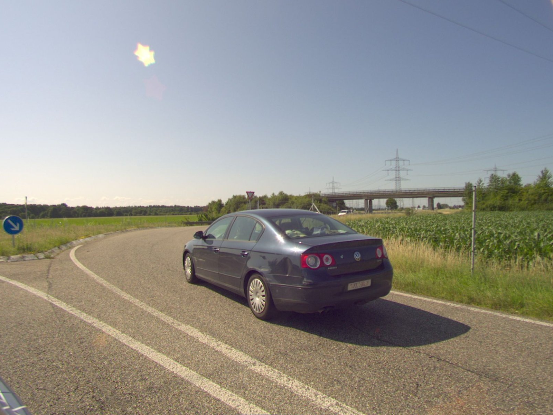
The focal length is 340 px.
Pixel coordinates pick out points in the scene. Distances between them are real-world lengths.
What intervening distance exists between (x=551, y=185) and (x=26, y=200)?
99861 mm

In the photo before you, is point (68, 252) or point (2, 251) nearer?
point (2, 251)

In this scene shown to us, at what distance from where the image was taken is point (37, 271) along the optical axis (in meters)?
8.18

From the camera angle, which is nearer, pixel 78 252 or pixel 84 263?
pixel 84 263

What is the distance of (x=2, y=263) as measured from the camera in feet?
31.0

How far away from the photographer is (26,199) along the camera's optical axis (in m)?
23.7

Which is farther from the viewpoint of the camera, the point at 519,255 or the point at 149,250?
the point at 149,250

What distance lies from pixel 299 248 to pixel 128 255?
8.06 meters

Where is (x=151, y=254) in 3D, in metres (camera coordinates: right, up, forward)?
(-4.20, -1.53, 11.39)

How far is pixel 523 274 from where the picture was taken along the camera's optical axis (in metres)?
6.33

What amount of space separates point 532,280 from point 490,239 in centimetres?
537

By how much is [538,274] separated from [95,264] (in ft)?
33.9

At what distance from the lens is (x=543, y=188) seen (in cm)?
8164

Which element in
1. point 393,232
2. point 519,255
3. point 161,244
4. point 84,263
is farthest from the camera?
point 161,244

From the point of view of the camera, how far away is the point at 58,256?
11.0 meters

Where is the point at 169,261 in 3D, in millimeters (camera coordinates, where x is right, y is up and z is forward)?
(-3063, -1497, 9785)

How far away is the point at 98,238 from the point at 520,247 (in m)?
18.2

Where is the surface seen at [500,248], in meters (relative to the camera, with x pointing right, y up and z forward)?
(6.96, -1.23, 10.99)

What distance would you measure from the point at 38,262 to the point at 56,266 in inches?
50.4

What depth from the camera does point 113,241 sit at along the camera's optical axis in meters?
16.4

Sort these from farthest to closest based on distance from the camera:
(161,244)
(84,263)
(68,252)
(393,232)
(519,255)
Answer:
(161,244) → (68,252) → (519,255) → (84,263) → (393,232)

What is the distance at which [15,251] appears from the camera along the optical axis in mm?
10320

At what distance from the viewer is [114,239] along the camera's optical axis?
18.0 meters
